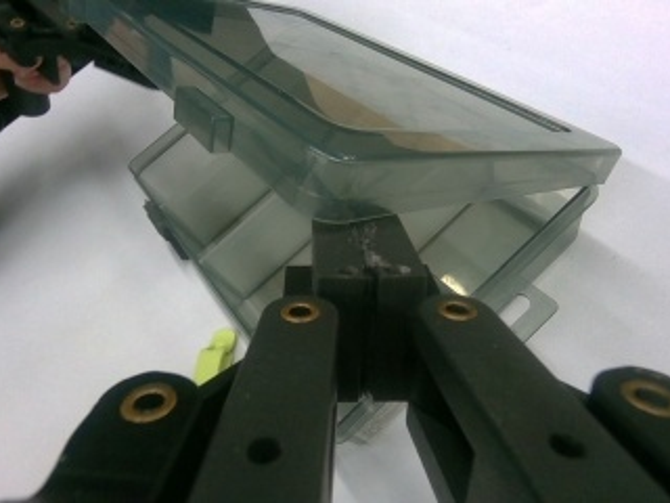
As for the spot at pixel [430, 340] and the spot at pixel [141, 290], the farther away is the spot at pixel [141, 290].
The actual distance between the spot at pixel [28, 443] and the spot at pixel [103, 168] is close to 19.8 centimetres.
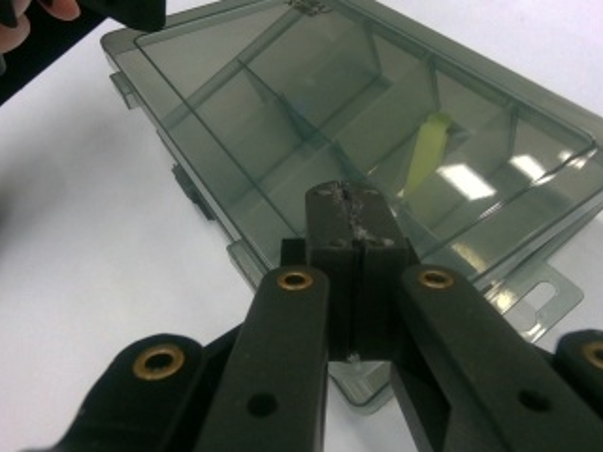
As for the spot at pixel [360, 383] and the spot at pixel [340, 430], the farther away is the spot at pixel [340, 430].
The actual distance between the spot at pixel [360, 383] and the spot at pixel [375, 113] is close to 12.4 centimetres.
